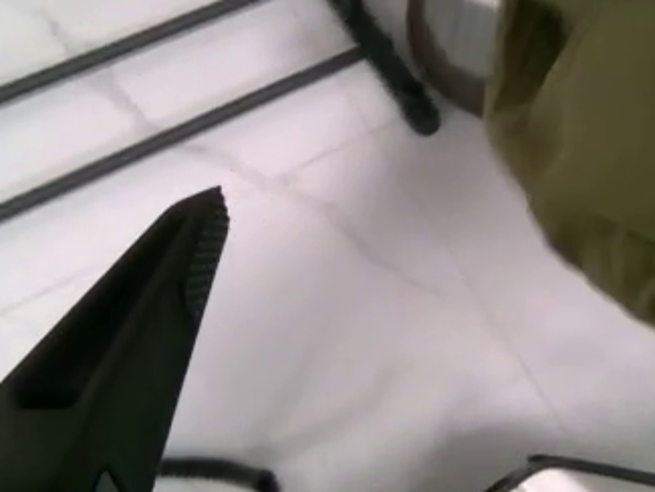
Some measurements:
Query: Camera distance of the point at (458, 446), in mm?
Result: About 719 mm
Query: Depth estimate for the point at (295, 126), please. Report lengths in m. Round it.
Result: About 0.83 m
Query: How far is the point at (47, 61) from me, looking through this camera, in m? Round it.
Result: About 0.86 m
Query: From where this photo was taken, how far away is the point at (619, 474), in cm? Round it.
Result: About 47 cm
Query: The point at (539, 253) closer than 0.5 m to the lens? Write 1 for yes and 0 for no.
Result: 0
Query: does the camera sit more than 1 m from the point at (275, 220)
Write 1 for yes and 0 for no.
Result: 0
